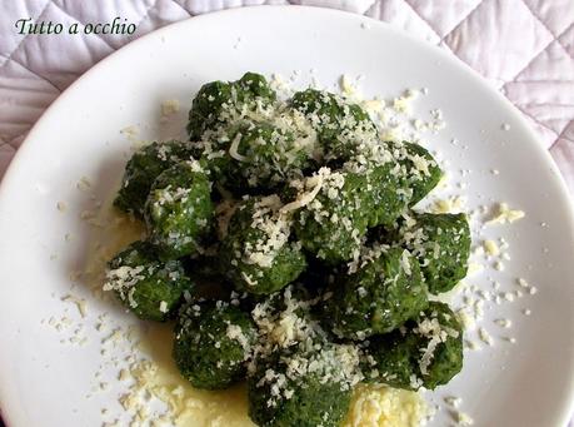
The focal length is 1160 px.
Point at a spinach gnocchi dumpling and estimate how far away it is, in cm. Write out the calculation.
Position in the image: (418, 351)
Opposite edges: (365, 377), (462, 329)
Span in pixels = sqrt((462 - 365)^2 + (377 - 329)^2) = 108 px
Physical span ≈ 4.0 cm
Distance from the camera = focal length * physical span / span in pixels = 1160 * 4.0 / 108 = 43.0 cm
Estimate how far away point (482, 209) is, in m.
0.49
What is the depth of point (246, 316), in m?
0.44
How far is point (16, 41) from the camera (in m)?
0.54
